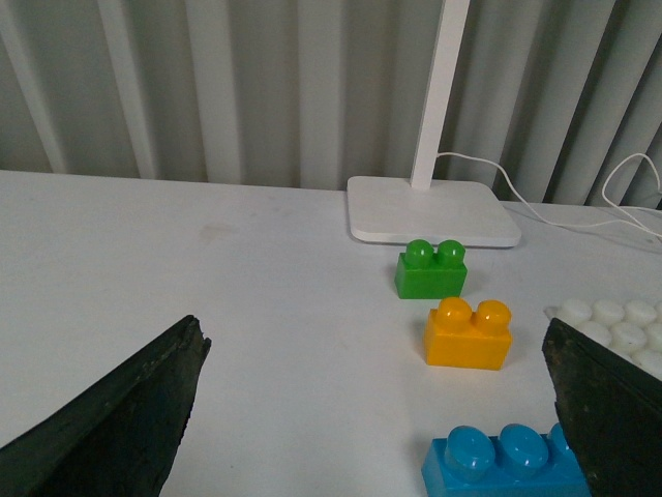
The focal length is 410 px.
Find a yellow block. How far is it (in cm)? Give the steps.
Pixel: (460, 339)
Edges: (425, 329), (511, 336)
Size in pixels = √((511 - 425)² + (336 - 329)²) = 86 px
Physical size ≈ 6.8 cm
Depth = focal length × physical size / size in pixels = 410 × 6.8 / 86 = 32.4 cm
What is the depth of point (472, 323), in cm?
33.9
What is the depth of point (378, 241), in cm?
50.7
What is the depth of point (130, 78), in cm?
58.0
